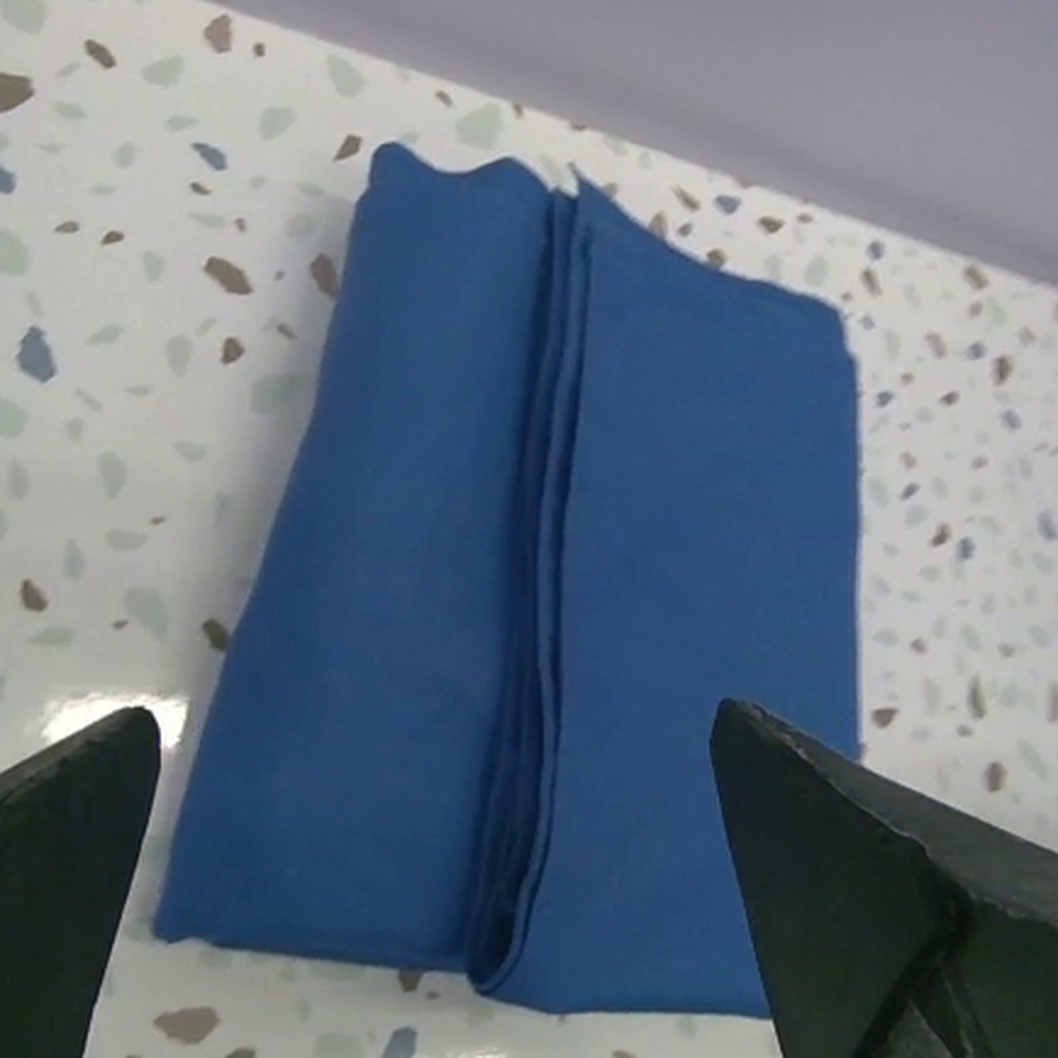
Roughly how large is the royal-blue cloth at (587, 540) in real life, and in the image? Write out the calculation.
Real size ≈ 29.9 cm
Edges: (462, 969), (674, 248)
Size in the image = sqrt((674 - 462)^2 + (969 - 248)^2) = 752 px
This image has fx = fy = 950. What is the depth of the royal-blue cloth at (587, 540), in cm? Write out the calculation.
Depth = focal length * real size / size in the image = 950 * 29.9 / 752 = 37.8 cm
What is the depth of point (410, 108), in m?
0.458
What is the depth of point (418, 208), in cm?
37.0
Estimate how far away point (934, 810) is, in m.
0.099
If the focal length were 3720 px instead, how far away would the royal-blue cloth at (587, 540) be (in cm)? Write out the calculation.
Depth = focal length * real size / size in the image = 3720 * 29.9 / 752 = 147.9 cm
